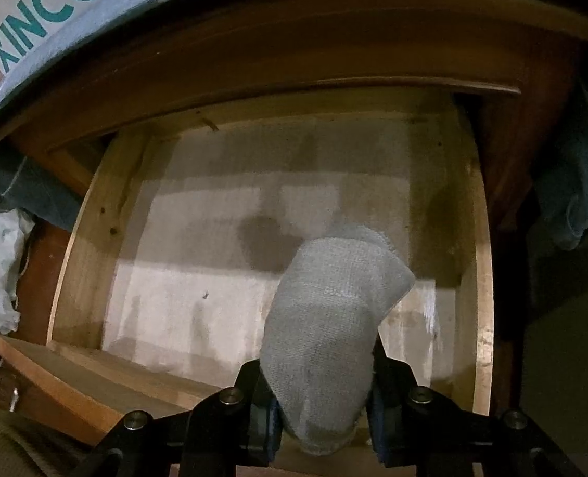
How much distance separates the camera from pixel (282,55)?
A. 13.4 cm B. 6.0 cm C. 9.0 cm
A. 13.4 cm
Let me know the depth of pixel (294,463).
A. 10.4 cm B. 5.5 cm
A. 10.4 cm
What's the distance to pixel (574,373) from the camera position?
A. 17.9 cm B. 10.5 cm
A. 17.9 cm
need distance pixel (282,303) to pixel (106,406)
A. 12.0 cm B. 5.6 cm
A. 12.0 cm
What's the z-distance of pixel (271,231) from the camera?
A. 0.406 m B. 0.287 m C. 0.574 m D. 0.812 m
B. 0.287 m
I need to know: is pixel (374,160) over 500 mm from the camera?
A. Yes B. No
B. No
